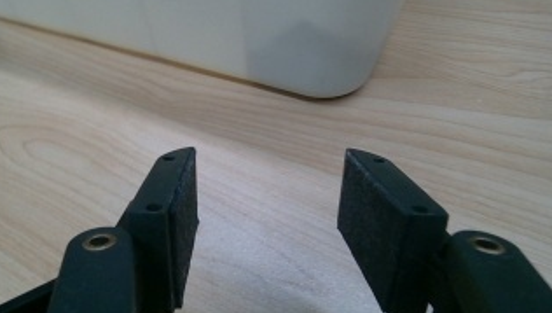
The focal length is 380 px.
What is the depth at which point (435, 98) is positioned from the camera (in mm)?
195

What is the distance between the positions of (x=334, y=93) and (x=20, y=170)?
15.1cm

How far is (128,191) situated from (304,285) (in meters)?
0.082

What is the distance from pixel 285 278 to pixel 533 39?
0.673ft

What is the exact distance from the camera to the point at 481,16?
0.820ft

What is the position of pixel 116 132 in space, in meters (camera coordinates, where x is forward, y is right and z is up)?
(0.179, -0.078, 0.012)

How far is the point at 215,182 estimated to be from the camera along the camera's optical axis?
0.159 metres

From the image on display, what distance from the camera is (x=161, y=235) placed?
6.9 centimetres

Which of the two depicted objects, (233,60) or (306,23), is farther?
(233,60)

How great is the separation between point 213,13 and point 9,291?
5.52 inches

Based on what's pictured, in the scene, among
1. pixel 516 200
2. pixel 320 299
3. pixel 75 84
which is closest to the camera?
pixel 320 299

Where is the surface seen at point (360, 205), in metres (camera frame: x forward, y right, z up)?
(0.091, 0.020, -0.012)

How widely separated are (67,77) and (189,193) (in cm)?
16.3

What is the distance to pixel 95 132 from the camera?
17.9 cm

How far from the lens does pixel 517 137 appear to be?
0.178 metres

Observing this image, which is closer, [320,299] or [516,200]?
[320,299]

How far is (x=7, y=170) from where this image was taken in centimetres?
16.2

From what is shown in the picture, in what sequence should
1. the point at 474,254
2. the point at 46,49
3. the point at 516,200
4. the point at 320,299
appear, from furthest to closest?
the point at 46,49
the point at 516,200
the point at 320,299
the point at 474,254

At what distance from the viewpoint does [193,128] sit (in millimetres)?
180

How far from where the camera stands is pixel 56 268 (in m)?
0.131

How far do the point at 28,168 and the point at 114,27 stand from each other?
0.093 metres

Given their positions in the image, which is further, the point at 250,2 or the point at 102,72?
the point at 102,72

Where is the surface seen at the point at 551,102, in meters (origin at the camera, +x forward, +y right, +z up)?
(0.194, 0.130, 0.026)
